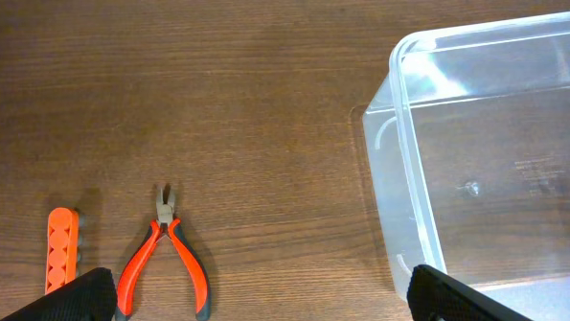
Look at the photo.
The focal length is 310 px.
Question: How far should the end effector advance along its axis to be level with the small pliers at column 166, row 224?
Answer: 143 mm in the pointing direction.

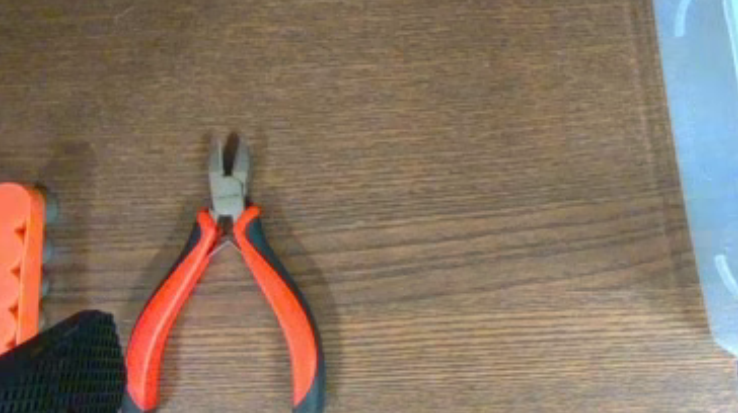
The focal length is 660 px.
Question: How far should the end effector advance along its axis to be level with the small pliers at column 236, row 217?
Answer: 140 mm in the pointing direction.

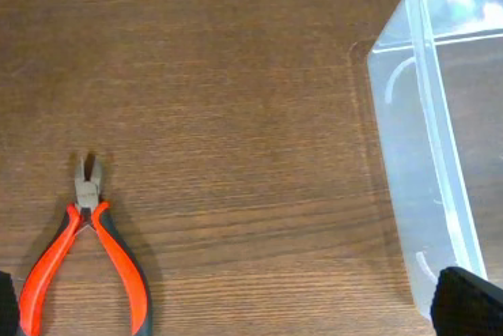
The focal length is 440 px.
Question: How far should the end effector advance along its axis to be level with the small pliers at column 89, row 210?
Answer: 142 mm in the pointing direction.

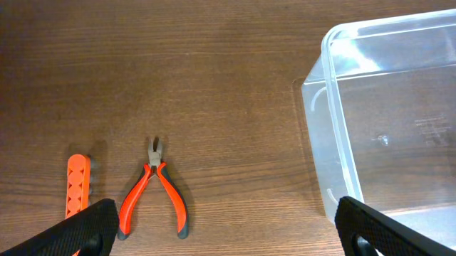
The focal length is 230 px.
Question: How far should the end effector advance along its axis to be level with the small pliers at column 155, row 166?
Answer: 143 mm in the pointing direction.

